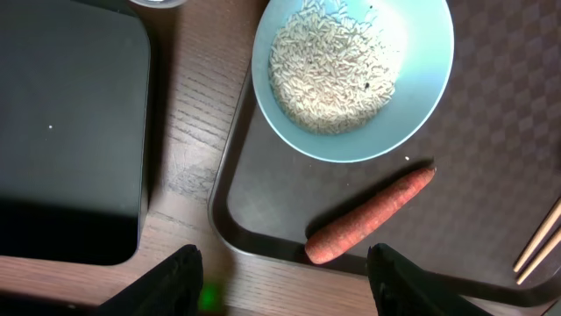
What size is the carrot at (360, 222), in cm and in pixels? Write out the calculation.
Real size ≈ 12.6 cm
Edges: (309, 256), (432, 177)
Size in pixels = √((432 − 309)² + (256 − 177)²) = 146 px
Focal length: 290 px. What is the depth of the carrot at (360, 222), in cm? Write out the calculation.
Distance from the camera = focal length × real size / size in pixels = 290 × 12.6 / 146 = 25.0 cm
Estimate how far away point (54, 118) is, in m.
0.207
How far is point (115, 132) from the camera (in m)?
0.214
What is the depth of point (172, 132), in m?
0.222
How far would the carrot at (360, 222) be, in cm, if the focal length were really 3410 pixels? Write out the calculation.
Distance from the camera = focal length × real size / size in pixels = 3410 × 12.6 / 146 = 294.3 cm
